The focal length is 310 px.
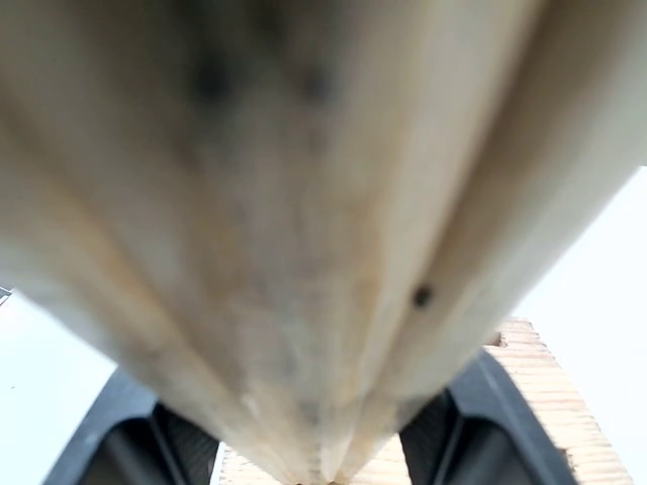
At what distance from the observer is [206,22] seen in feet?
0.122

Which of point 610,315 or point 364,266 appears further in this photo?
point 610,315

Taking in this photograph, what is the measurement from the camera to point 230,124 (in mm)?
42

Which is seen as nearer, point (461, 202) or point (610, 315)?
point (461, 202)

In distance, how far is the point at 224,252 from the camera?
4.9cm

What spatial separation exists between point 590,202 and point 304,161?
45mm

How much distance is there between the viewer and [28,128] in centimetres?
4.1

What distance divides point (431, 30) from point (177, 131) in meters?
0.035

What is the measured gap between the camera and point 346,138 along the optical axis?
4.3 centimetres

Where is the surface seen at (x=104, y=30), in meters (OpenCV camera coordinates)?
(-0.026, -0.029, 0.038)

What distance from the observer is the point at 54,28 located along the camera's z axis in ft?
0.121

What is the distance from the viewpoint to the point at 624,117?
4.1cm

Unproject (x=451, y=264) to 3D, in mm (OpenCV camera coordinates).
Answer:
(22, 1, 49)

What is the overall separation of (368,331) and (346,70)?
40mm

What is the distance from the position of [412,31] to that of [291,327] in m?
0.047

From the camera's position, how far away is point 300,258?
0.049 meters

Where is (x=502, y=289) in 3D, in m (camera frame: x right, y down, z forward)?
(0.032, 0.005, 0.053)

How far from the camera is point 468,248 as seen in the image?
1.89 inches

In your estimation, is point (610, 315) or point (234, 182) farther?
point (610, 315)

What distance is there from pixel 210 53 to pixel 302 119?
0.044 feet

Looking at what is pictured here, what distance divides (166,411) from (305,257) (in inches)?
1.56
